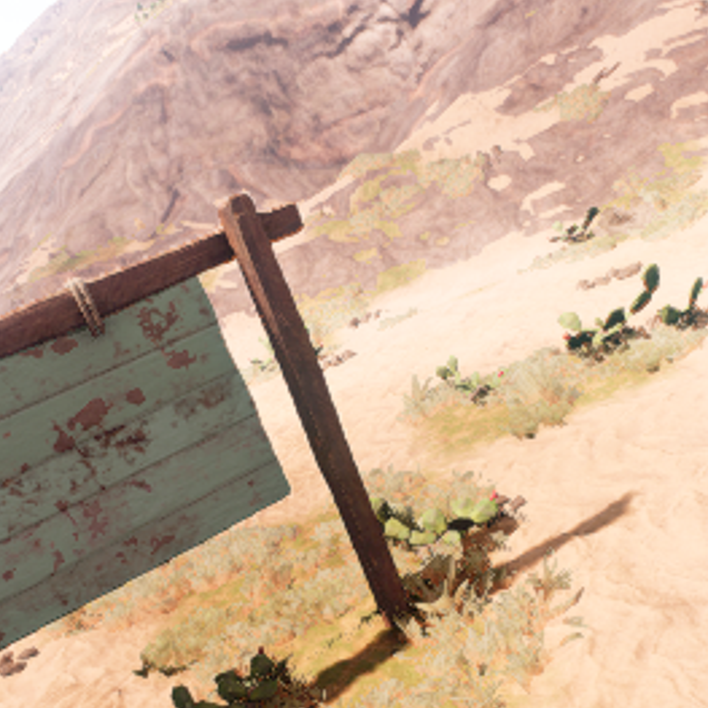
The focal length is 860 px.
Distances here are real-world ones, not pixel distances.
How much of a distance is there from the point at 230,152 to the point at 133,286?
22289mm

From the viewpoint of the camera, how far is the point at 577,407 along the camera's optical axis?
6.94 meters

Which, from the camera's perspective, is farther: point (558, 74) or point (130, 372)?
point (558, 74)

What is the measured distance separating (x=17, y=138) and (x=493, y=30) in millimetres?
21194

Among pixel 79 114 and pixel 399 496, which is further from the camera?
pixel 79 114

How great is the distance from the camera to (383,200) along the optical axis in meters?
19.7

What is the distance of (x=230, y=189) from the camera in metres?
24.5

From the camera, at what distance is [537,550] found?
185 inches

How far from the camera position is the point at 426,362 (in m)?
10.9

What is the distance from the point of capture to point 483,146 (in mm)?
19657

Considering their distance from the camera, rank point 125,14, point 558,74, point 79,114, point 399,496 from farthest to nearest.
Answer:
point 125,14 → point 79,114 → point 558,74 → point 399,496

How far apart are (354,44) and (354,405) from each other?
18.8 metres

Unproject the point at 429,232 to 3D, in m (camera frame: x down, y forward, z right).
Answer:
(-2.26, 18.18, 1.49)

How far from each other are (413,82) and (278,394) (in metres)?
15.2

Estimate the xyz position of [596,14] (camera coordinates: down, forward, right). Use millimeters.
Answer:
(-7597, 22169, 5609)

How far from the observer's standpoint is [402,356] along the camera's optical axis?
11740 millimetres

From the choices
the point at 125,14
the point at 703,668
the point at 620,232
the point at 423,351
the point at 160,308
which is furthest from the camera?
the point at 125,14

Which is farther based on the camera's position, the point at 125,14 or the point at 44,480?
the point at 125,14

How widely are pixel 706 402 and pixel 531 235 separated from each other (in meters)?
11.0

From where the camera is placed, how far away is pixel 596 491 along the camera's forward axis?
524 centimetres

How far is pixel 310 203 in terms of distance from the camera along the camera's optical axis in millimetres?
21145

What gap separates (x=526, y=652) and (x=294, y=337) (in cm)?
181

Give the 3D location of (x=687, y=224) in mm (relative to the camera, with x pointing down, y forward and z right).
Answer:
(-1719, 13115, 4783)
